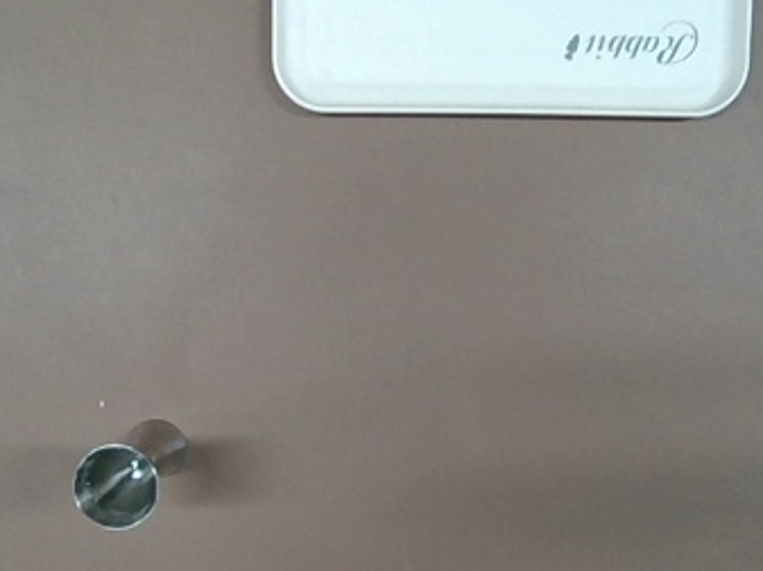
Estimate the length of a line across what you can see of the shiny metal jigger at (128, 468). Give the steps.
Physical size ≈ 4.2 cm
Edges: (105, 445), (157, 497)
Size in pixels = sqrt((157 - 105)^2 + (497 - 445)^2) = 74 px
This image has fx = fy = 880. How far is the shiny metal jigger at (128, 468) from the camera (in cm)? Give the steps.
Depth = focal length * physical size / size in pixels = 880 * 4.2 / 74 = 49.9 cm
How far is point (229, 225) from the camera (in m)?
0.580
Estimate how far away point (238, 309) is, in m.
0.586
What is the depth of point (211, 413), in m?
0.594
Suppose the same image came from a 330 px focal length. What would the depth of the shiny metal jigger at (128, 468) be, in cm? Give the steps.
Depth = focal length * physical size / size in pixels = 330 * 4.2 / 74 = 18.7 cm
